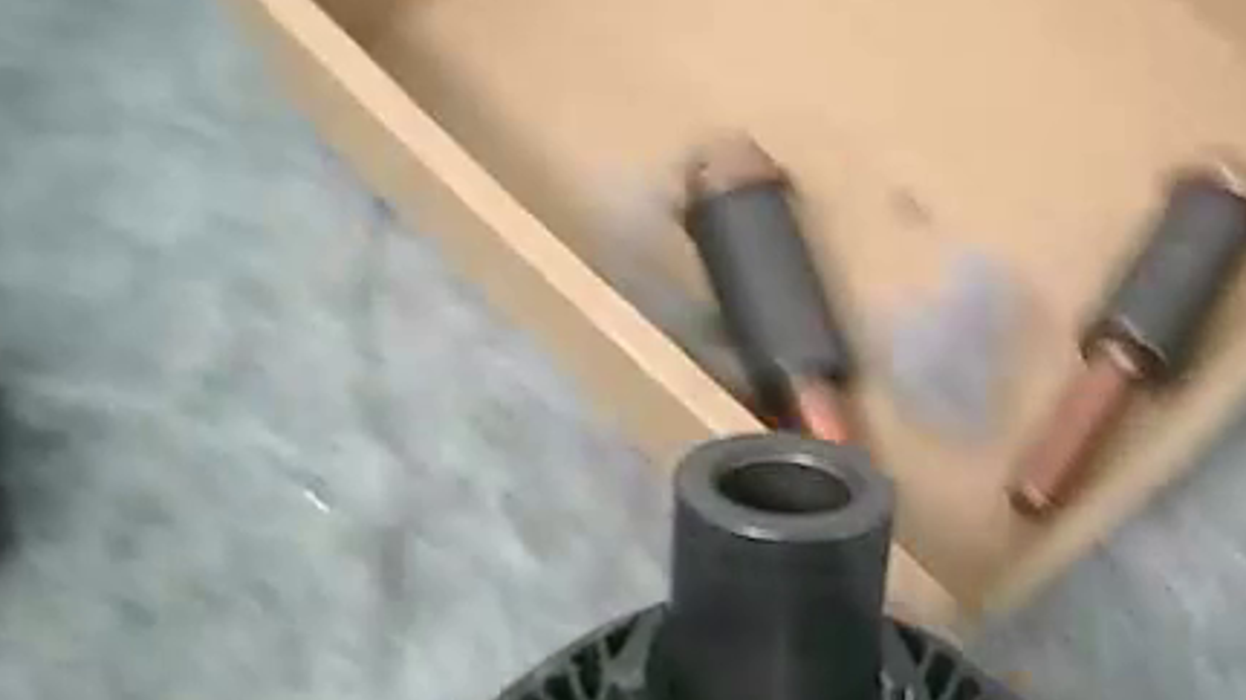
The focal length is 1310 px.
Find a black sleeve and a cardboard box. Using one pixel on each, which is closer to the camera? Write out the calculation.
Black sleeve: at (773, 585), depth ≈ 10.7 cm
Cardboard box: at (452, 192), depth ≈ 19.2 cm
Depths: 10.7 < 19.2
Answer: black sleeve
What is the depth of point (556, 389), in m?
0.22
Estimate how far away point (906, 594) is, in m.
0.17
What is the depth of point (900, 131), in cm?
24.9
